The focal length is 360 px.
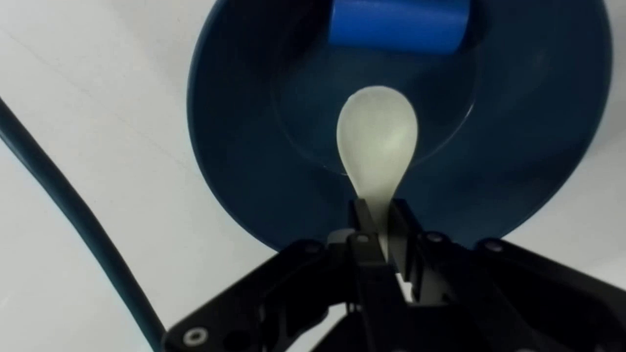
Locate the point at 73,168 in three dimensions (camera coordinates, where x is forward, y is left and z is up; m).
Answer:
(0.246, 0.165, 0.006)

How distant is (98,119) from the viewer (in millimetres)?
222

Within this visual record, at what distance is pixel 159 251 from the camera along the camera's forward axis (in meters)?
0.29

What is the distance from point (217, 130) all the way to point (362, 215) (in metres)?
0.08

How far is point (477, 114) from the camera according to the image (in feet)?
0.69

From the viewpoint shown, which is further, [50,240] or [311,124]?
[50,240]

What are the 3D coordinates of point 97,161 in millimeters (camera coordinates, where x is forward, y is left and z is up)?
(242, 146, 11)

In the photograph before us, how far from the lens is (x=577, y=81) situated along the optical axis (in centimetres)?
15.0

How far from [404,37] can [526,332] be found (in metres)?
0.13

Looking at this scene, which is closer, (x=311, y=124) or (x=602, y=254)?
(x=311, y=124)

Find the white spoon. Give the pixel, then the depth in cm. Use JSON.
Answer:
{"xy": [377, 134], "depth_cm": 17.2}

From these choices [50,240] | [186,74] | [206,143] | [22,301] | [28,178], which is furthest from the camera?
[22,301]

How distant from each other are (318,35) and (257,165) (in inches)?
2.99

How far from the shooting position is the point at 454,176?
0.22 m

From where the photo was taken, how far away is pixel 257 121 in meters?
0.20

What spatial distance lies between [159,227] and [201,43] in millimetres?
189

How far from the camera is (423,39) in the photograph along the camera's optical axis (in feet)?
0.54

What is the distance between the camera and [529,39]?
0.16 meters
